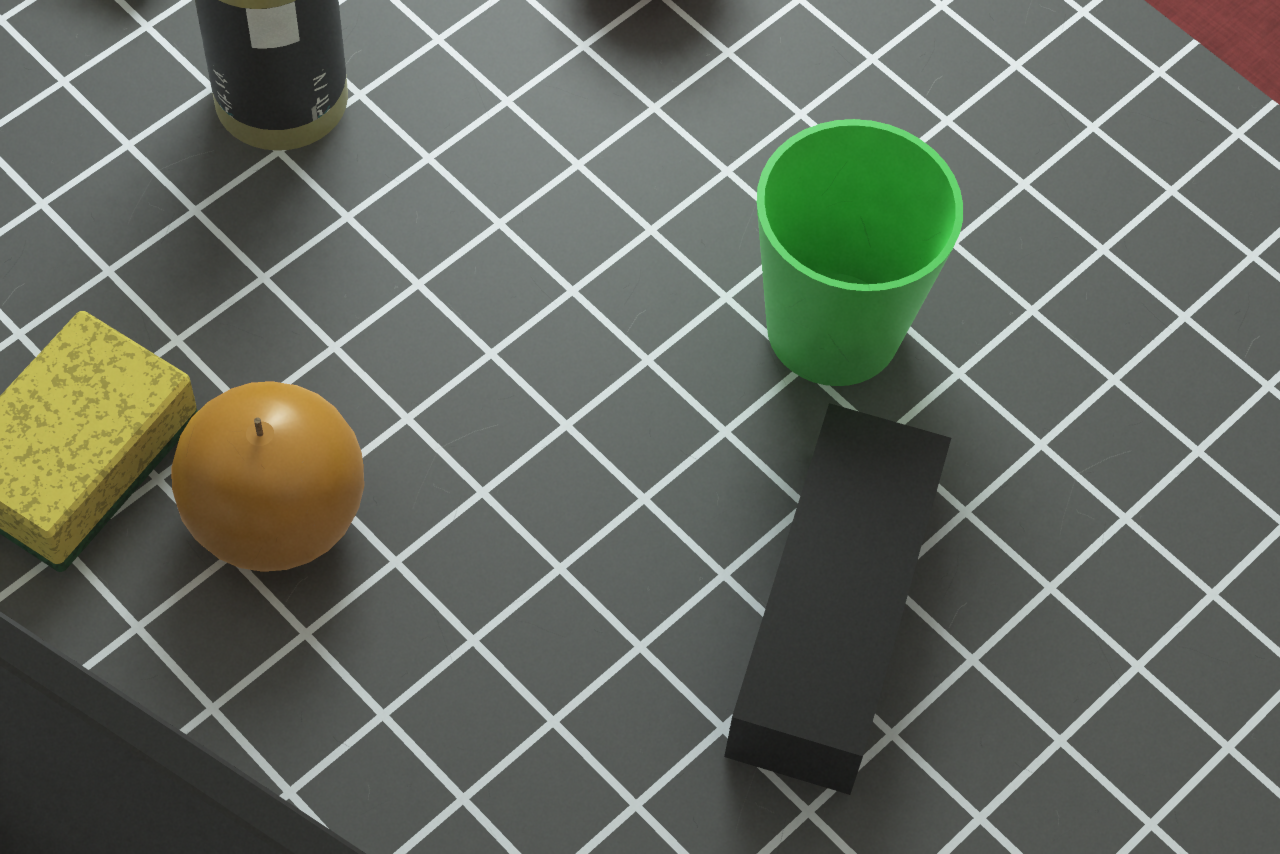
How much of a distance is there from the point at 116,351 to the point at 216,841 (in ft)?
1.821

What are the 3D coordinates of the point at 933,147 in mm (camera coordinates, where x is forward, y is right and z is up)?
(1066, 130, 124)

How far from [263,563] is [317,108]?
0.223m

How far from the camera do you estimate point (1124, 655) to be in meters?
0.949

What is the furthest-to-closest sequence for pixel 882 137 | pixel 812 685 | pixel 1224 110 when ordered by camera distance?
pixel 1224 110 > pixel 882 137 > pixel 812 685

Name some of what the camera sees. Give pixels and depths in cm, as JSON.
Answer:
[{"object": "cup", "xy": [851, 233], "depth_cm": 100.6}, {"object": "sponge", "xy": [83, 436], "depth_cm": 94.1}]

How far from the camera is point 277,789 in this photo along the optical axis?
90.8 centimetres

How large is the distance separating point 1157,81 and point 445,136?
1.058 feet

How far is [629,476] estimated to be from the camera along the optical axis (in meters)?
0.979

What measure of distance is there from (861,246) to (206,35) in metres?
0.287

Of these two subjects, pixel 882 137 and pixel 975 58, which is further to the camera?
pixel 975 58

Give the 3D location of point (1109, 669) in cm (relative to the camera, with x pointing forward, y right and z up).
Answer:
(94.6, 18.5, -9.5)

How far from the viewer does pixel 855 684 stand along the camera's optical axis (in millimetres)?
895

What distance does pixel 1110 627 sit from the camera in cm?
95.5

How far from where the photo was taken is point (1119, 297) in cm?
103.1

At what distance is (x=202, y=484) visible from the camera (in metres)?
0.904

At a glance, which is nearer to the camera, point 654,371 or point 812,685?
point 812,685

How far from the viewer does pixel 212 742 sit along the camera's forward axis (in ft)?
3.005
